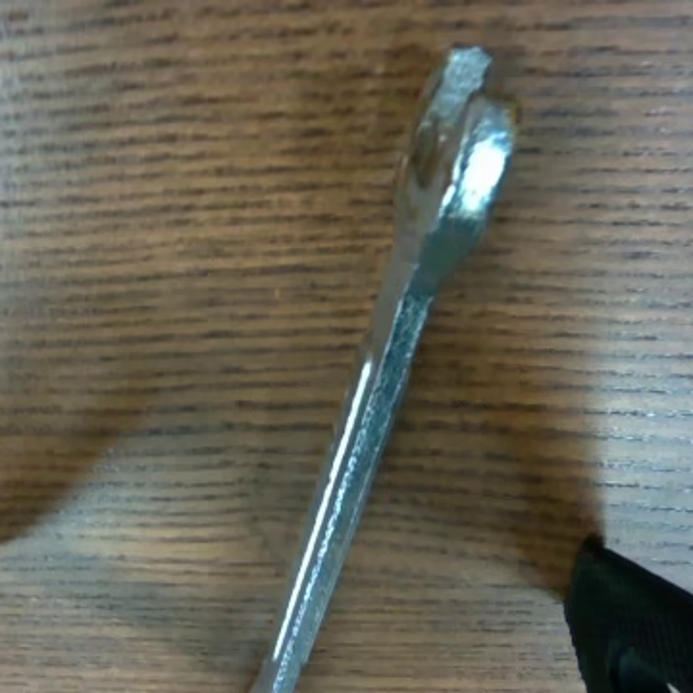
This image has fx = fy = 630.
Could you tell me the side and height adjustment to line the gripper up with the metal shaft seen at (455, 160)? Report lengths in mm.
Right: 20 millimetres, then up: 61 millimetres.

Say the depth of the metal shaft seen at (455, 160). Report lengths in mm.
Around 65 millimetres.

